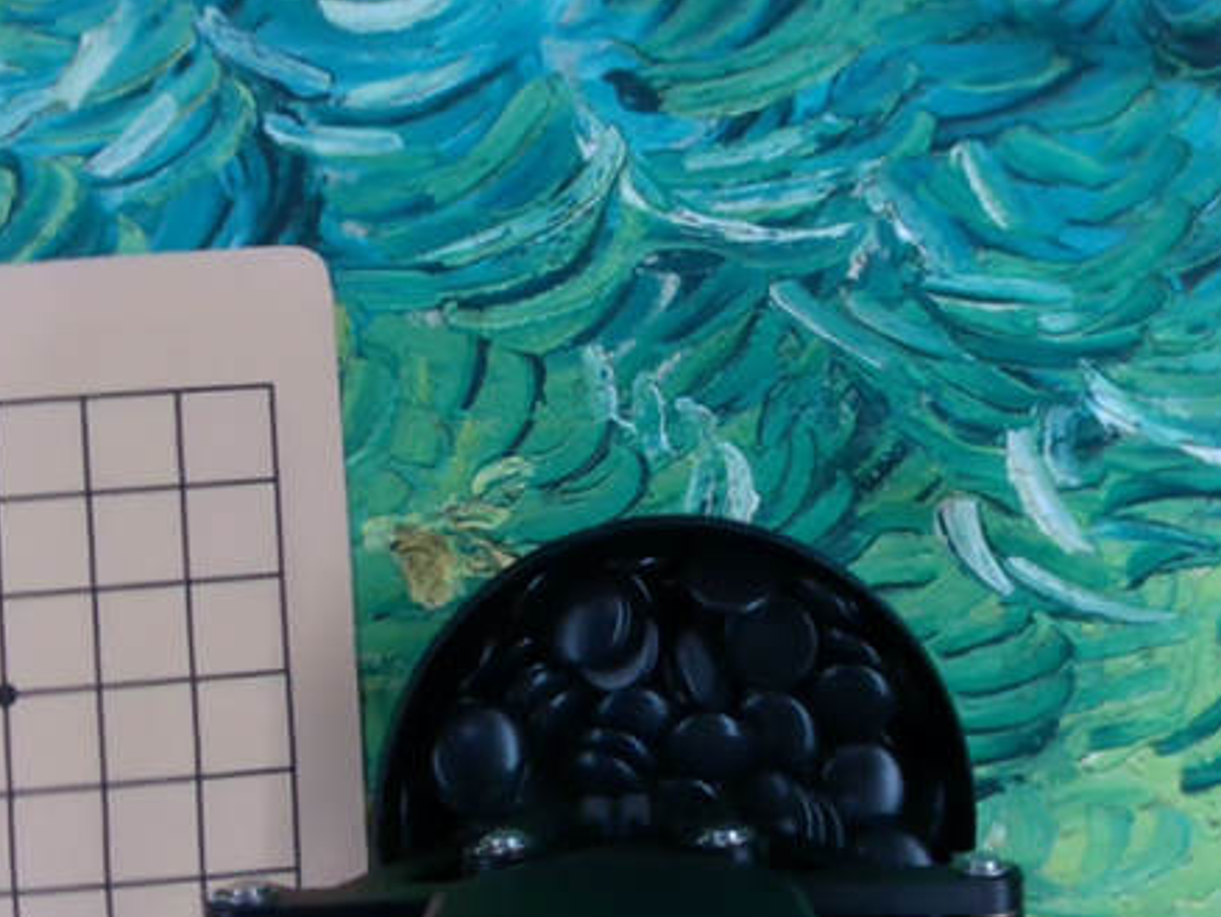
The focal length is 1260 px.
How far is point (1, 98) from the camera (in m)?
0.320
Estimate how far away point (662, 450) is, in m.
0.323
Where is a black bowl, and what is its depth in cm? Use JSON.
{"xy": [709, 567], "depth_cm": 28.3}
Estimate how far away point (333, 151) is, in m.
0.323
